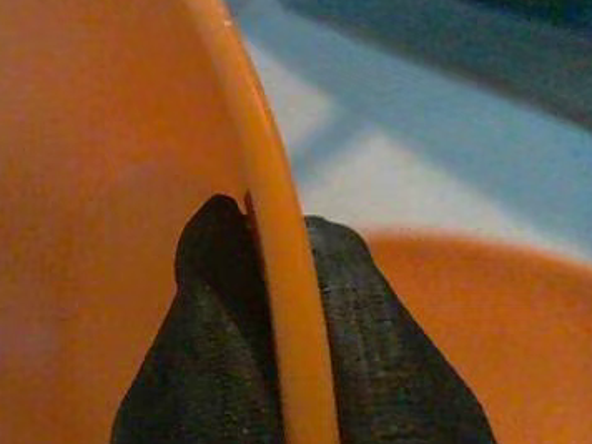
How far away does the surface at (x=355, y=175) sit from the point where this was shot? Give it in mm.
278
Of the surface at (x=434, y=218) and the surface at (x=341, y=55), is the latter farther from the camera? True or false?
True
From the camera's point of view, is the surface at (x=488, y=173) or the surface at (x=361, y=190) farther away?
surface at (x=361, y=190)
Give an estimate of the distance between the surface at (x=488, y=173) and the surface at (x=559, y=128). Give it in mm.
26
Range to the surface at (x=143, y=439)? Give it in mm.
59
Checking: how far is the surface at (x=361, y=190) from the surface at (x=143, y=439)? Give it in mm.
216
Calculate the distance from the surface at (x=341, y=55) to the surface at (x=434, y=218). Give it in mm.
138
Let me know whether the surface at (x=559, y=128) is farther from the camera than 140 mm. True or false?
True
